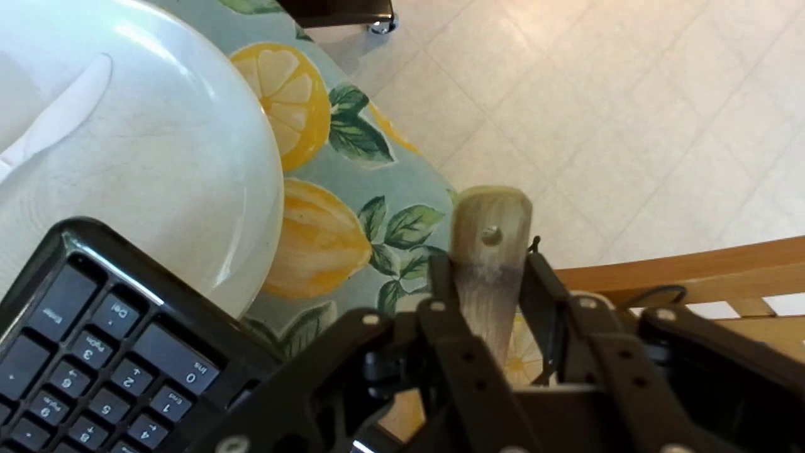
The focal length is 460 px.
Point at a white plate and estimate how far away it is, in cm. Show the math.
Pixel: (166, 168)
Edges: (34, 157), (278, 157)
Span in the image = 278 − 34 = 244 px
Real span ≈ 13.0 cm
Distance = focal length × real span / span in the image = 460 × 13.0 / 244 = 24.5 cm
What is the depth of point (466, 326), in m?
0.116
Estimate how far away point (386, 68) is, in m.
1.095
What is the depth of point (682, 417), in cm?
7.7
